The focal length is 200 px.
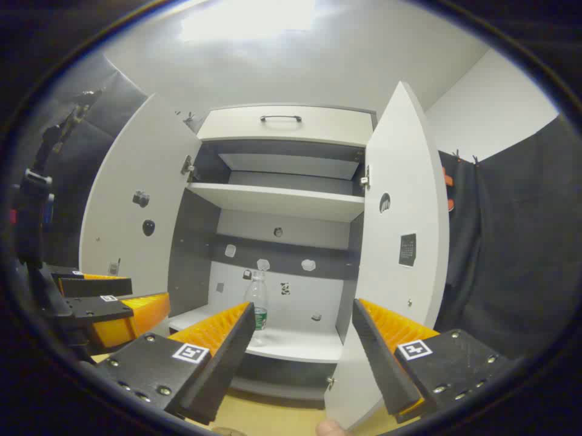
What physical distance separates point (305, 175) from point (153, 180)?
53.7cm

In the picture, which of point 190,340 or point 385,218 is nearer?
point 190,340

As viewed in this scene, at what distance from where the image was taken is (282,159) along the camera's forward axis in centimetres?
60.0

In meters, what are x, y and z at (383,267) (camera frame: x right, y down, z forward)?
(0.137, 0.084, 0.258)

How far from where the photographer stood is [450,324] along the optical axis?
586 millimetres

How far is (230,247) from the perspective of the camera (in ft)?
2.29

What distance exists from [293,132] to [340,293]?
0.62m

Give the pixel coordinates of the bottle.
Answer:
(257, 303)

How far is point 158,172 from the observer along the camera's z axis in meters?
0.34

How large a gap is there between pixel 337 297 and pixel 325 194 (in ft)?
1.49

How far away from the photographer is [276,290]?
666mm

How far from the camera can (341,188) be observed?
710 millimetres

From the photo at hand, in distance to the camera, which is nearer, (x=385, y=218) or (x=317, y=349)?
(x=385, y=218)

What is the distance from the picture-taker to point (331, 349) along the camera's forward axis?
0.46 m

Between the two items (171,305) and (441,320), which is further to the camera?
(441,320)

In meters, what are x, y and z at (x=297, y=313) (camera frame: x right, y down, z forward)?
(0.019, 0.404, 0.642)

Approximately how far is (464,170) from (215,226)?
4.220 ft

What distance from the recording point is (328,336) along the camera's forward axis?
56.8 cm
